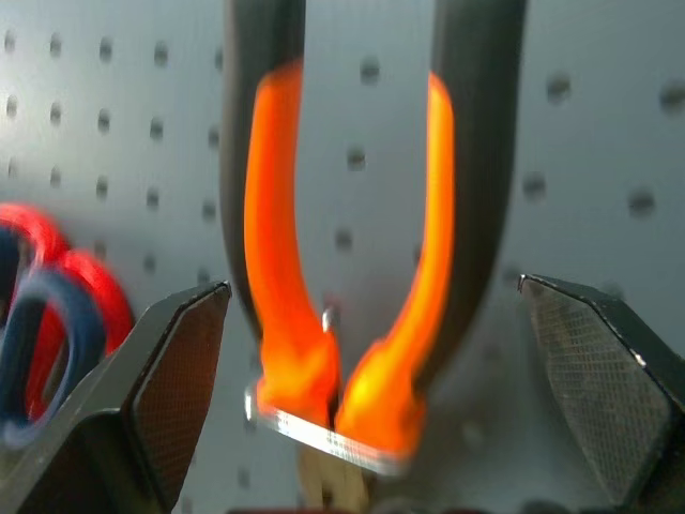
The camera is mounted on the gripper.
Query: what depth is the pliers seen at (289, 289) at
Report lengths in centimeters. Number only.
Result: 8.6
